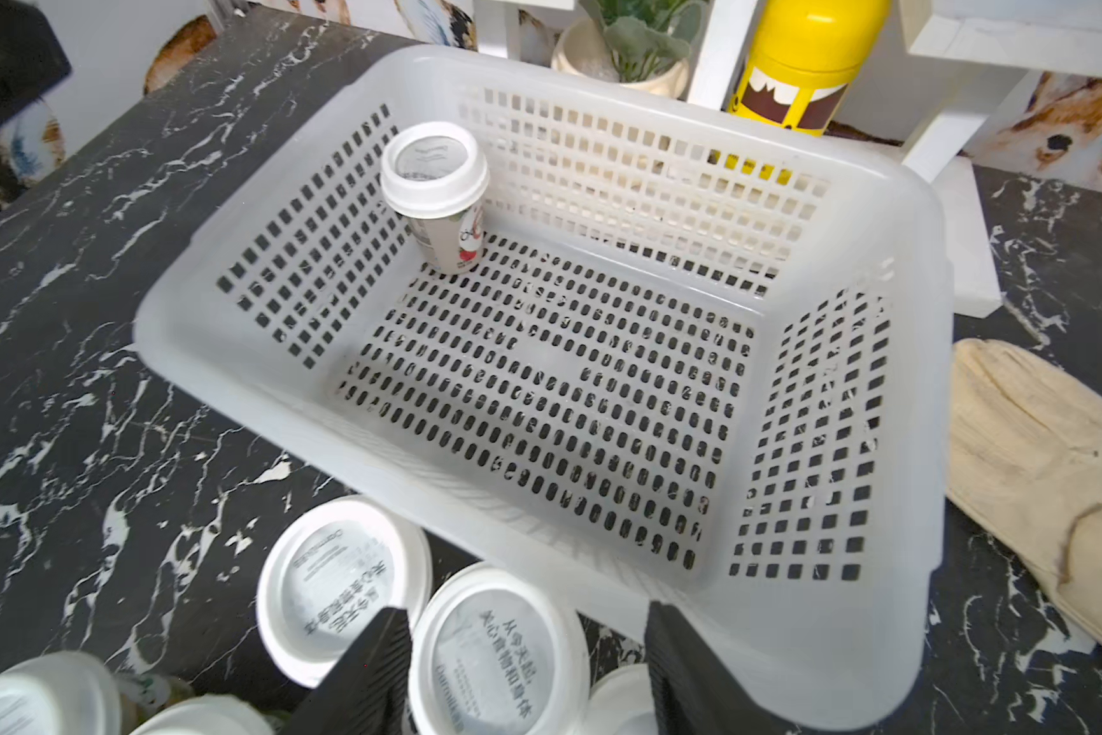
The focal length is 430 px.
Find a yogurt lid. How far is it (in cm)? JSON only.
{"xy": [349, 562], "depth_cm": 18.7}
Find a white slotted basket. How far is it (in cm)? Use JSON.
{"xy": [650, 408], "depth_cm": 29.2}
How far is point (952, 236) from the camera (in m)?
0.33
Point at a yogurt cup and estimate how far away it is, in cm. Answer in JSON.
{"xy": [434, 164], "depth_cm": 28.7}
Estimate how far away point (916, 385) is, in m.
0.18
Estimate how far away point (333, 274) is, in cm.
29.1
